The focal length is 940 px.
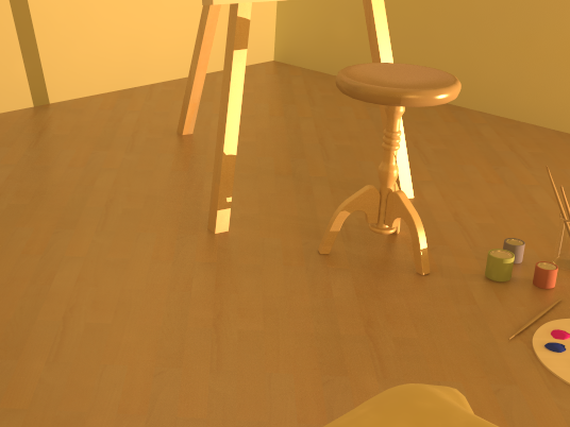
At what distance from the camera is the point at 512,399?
220cm

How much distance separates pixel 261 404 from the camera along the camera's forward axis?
2105 millimetres

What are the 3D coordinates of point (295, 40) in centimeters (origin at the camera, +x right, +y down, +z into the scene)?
(5, -95, 518)

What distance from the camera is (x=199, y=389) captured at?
2142mm

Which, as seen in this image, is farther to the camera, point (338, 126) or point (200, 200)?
point (338, 126)

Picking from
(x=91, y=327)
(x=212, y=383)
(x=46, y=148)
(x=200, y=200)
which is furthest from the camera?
(x=46, y=148)

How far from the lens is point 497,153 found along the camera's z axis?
392cm

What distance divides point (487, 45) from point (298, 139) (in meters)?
1.08

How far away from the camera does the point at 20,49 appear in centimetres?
407

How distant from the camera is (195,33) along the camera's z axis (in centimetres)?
482

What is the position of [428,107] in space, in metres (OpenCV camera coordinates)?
(0.67, -0.50, 4.53)

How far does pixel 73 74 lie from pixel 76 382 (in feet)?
8.16

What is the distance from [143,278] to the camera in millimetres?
2645

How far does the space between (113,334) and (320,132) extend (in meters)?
1.93

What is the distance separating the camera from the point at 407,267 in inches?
112

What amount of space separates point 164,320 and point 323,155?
1.51 metres

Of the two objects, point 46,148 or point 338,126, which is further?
point 338,126

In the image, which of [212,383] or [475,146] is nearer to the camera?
[212,383]

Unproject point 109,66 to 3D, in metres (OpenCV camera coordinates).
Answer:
(-0.84, -0.71, 4.47)

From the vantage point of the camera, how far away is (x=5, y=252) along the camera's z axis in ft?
9.01

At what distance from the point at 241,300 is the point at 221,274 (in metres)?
0.16

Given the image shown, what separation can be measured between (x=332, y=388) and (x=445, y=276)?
73 centimetres

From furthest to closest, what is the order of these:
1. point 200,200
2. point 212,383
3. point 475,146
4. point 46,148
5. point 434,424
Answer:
point 475,146, point 46,148, point 200,200, point 212,383, point 434,424
